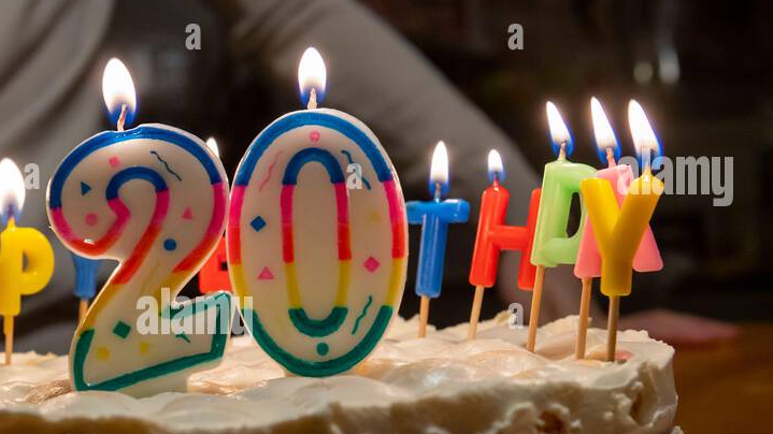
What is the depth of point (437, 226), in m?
0.53
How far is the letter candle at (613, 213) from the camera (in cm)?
46.0
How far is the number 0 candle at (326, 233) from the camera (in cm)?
43.7
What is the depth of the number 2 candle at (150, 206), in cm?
43.1
